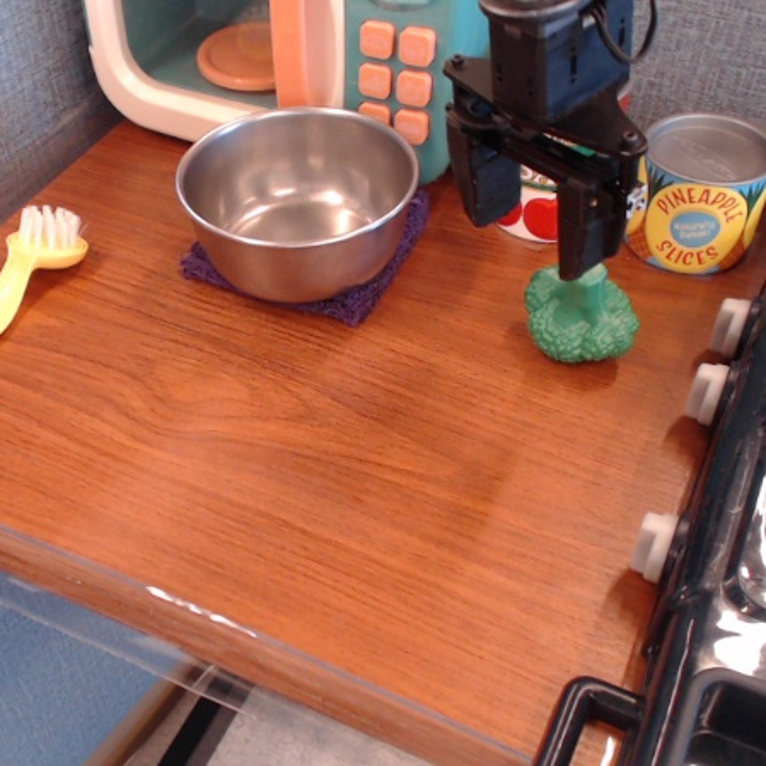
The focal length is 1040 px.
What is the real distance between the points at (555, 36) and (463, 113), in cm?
6.7
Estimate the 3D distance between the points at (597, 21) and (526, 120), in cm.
4.1
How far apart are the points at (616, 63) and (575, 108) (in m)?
0.023
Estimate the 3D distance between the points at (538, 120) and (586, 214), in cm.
3.9
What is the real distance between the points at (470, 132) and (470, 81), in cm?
2.0
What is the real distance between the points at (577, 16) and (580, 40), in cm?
1.0
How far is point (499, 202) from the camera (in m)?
0.451
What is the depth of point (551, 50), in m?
0.363
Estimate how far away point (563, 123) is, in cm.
37.8
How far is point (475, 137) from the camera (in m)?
0.421
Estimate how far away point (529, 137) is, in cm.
40.8
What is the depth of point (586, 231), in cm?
38.7
